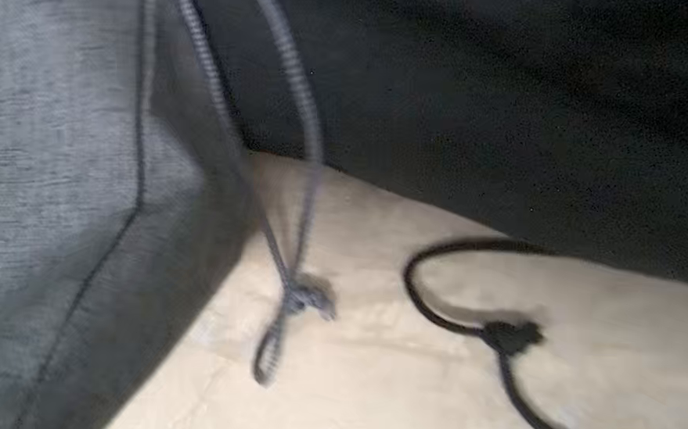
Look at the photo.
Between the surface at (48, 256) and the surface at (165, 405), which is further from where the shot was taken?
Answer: the surface at (165, 405)
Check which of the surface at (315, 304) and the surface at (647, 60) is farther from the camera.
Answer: the surface at (315, 304)
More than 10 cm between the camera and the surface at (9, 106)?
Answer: yes
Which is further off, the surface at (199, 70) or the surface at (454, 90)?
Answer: the surface at (199, 70)
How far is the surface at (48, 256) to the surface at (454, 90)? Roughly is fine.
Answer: 12 cm
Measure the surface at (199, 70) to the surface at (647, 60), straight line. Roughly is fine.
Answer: 12 cm
